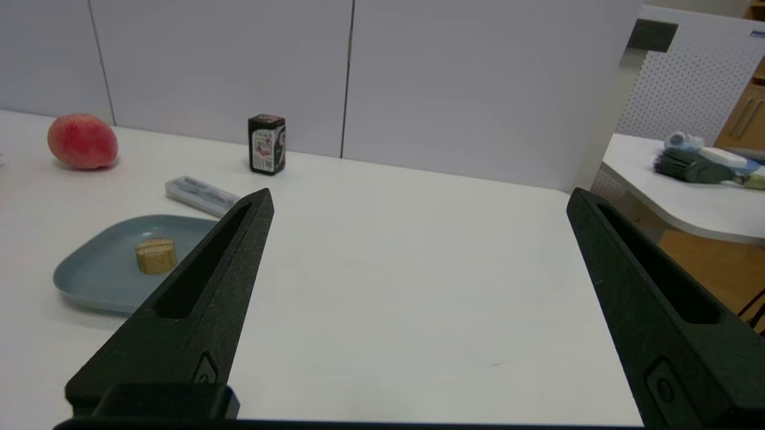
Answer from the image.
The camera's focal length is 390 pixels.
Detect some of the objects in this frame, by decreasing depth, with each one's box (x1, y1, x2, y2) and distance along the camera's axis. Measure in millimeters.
1. dark green brush: [653, 148, 765, 191], 793 mm
2. small black box: [248, 114, 286, 175], 541 mm
3. red peach: [47, 113, 118, 169], 488 mm
4. brown cylindrical block: [136, 238, 177, 274], 348 mm
5. gray plastic tray: [53, 215, 216, 313], 343 mm

